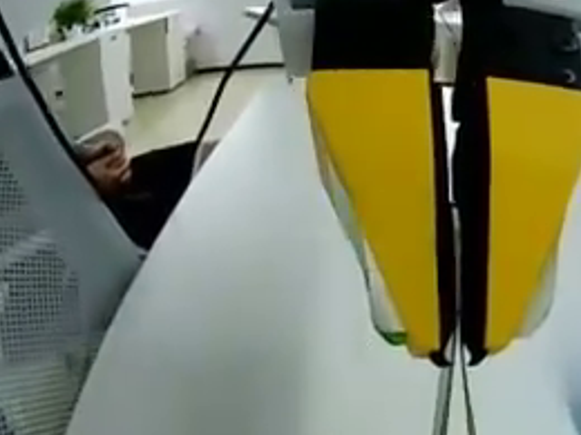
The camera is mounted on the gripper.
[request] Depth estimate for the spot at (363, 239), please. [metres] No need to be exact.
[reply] 0.08 m
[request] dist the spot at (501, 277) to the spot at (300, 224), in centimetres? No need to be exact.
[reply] 28 cm
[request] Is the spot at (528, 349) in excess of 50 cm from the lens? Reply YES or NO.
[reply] NO
